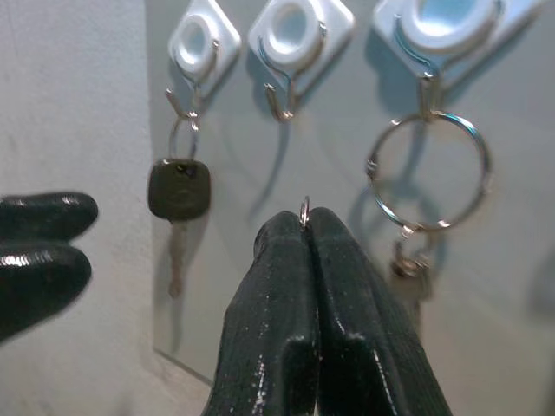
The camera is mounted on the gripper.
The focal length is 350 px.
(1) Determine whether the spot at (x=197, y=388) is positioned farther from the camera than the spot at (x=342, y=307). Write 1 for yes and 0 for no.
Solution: 1
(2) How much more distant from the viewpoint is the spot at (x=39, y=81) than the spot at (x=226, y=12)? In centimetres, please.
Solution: It's 14.1 cm deeper.
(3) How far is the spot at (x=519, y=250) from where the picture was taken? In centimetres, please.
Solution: Roughly 11.3 cm.
